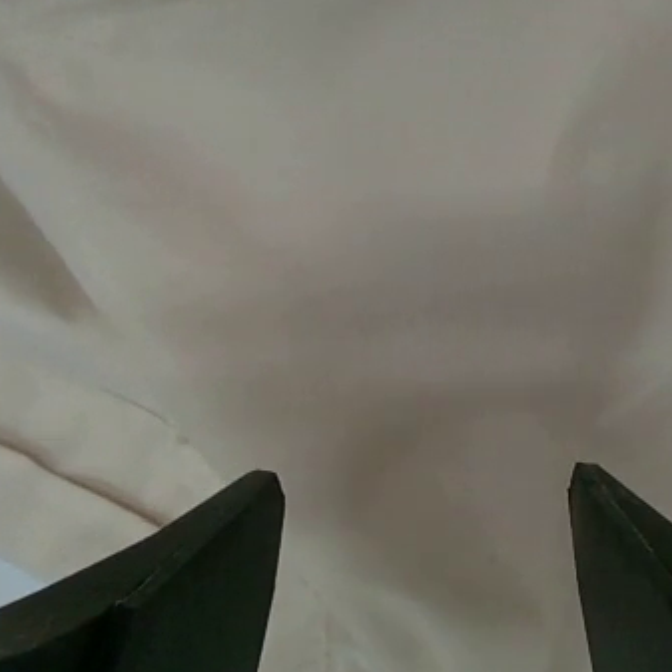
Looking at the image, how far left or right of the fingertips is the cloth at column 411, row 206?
left: 0.5 centimeters
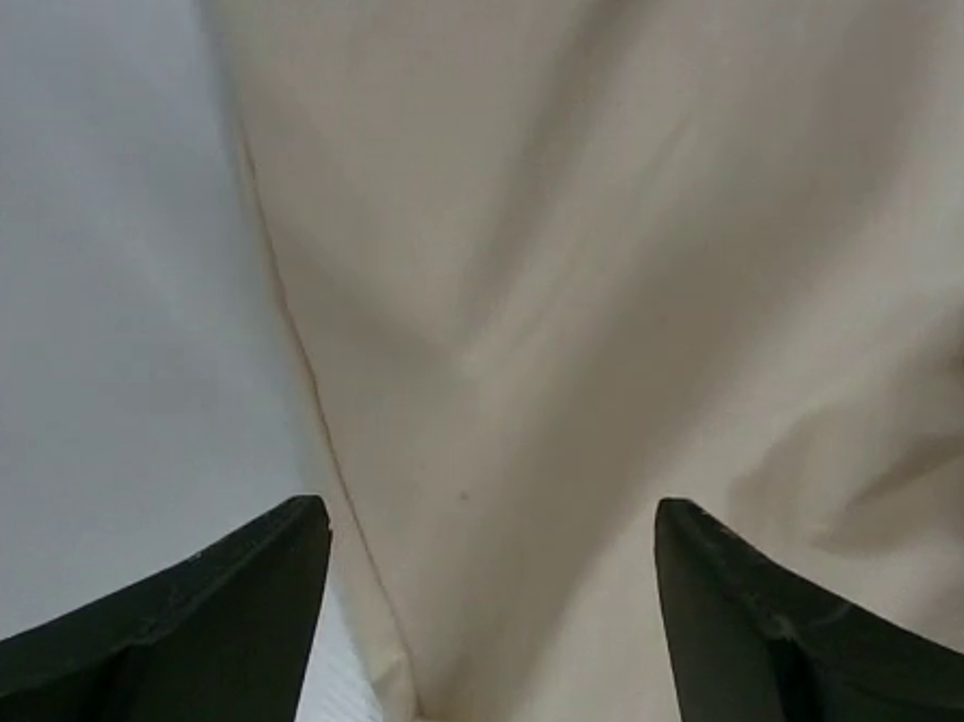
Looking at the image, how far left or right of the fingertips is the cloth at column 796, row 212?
right: 8.0 centimeters
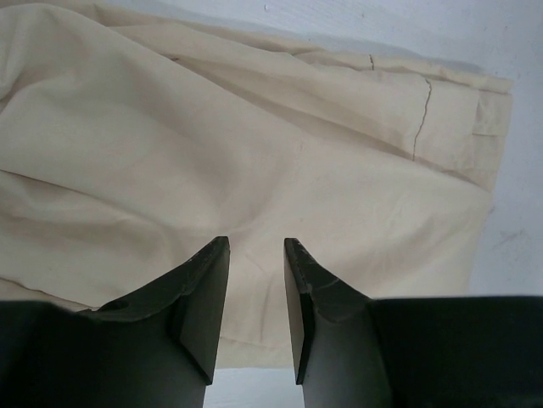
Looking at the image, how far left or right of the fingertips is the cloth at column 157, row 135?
left: 6.3 centimeters
